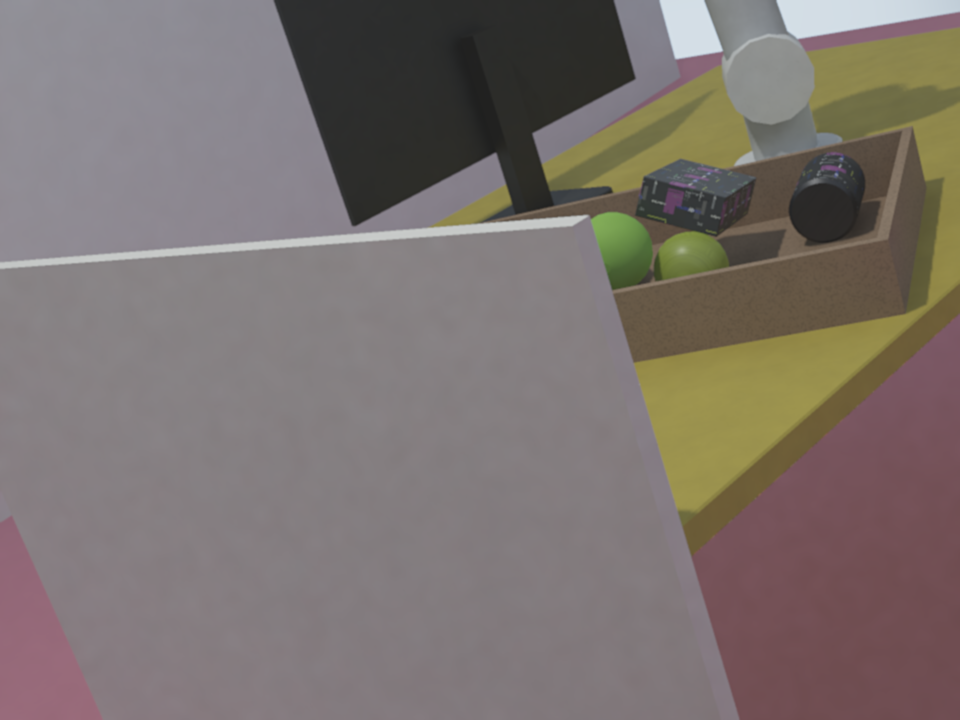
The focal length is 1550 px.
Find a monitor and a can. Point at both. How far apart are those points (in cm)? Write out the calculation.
Monitor: at (449, 89), depth ≈ 210.8 cm
Can: at (827, 198), depth ≈ 167.7 cm
Offset in the image plane ≈ 45.9 cm
Depth offset = 210.8 - 167.7 = 43.1 cm
Total distance = √(offset in the image plane² + depth offset²) = √(45.9² + 43.1²) = 63.0 cm
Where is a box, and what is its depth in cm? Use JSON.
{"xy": [695, 197], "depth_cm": 161.7}
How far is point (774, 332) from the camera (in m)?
1.487
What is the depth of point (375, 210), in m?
2.021
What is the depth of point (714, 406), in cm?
137.6
